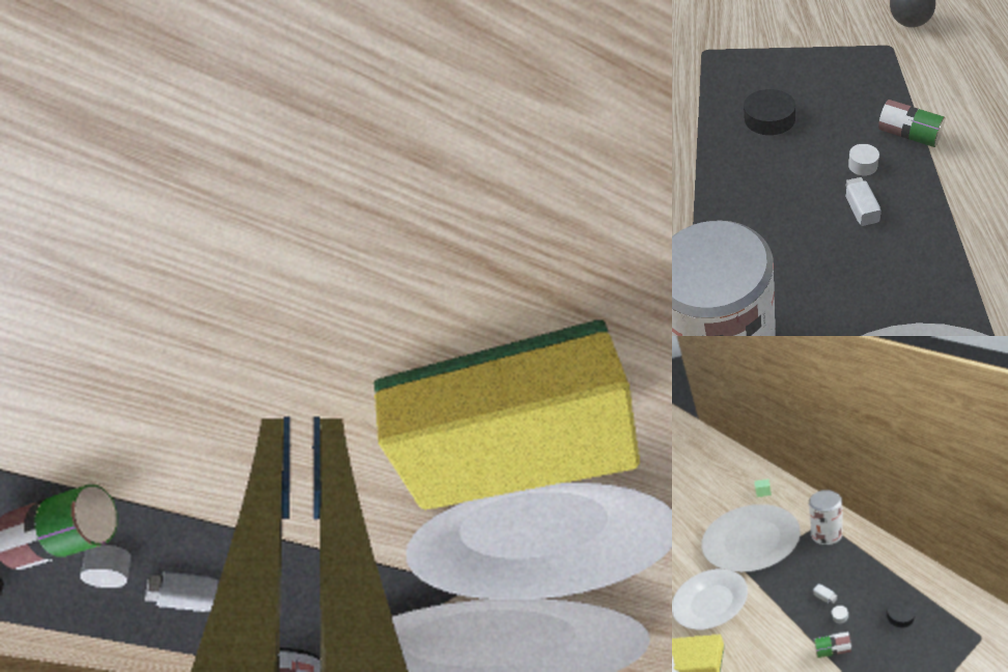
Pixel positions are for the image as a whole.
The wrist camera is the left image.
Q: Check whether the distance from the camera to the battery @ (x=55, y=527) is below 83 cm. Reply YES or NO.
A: YES
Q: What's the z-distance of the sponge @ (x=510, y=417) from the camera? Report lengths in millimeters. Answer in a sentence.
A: The depth of the sponge @ (x=510, y=417) is 264 mm.
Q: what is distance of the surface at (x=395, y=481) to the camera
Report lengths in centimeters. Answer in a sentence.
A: From the lens, the surface at (x=395, y=481) is about 36.3 cm away.
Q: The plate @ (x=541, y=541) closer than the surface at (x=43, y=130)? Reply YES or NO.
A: NO
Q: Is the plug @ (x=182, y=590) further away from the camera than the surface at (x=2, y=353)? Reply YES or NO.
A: YES
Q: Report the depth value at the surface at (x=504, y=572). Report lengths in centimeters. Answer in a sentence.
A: The surface at (x=504, y=572) has a depth from the camera of 42.8 cm.
